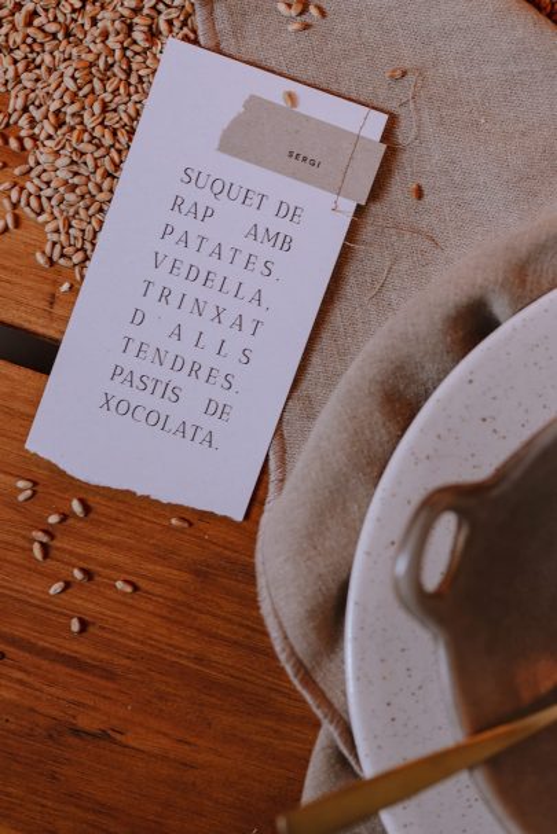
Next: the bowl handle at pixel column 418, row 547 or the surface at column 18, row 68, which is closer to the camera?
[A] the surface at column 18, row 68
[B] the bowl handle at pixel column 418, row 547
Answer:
B
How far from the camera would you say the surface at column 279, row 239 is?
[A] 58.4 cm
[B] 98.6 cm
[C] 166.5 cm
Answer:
A
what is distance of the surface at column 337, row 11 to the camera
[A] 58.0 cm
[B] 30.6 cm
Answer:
A
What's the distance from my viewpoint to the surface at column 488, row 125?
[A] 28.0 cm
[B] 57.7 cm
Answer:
B
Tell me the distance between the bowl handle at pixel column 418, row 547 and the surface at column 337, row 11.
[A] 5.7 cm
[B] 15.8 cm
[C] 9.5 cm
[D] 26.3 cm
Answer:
D
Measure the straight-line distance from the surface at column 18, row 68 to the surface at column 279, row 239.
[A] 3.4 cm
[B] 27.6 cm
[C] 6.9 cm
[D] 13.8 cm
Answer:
D
